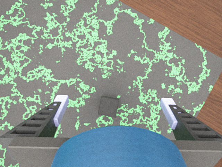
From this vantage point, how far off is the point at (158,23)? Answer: Roughly 33.4 centimetres from the viewpoint.
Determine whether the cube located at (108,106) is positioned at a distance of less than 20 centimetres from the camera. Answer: nope
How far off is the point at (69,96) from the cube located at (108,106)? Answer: Estimated: 10.7 centimetres.
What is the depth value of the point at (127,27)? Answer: Roughly 33.4 centimetres from the viewpoint.
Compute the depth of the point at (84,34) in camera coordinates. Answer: The depth is 33.4 centimetres.
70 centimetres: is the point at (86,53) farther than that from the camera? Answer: nope
